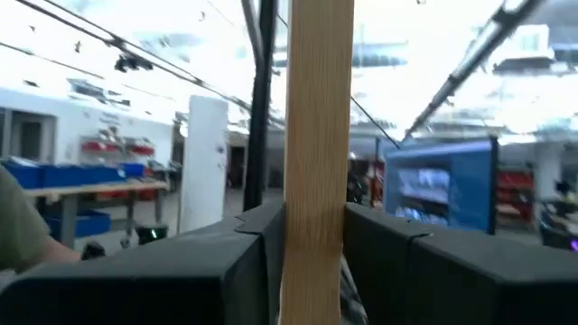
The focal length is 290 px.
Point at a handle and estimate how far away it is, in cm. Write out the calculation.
Position in the image: (316, 162)
Edge pixels: (284, 161), (346, 163)
Span in the image = √((346 − 284)² + (163 − 161)²) = 62 px
Real span ≈ 2.1 cm
Depth = focal length × real span / span in the image = 290 × 2.1 / 62 = 9.8 cm
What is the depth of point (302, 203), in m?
0.101
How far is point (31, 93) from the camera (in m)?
4.158
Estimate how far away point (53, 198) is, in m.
2.794
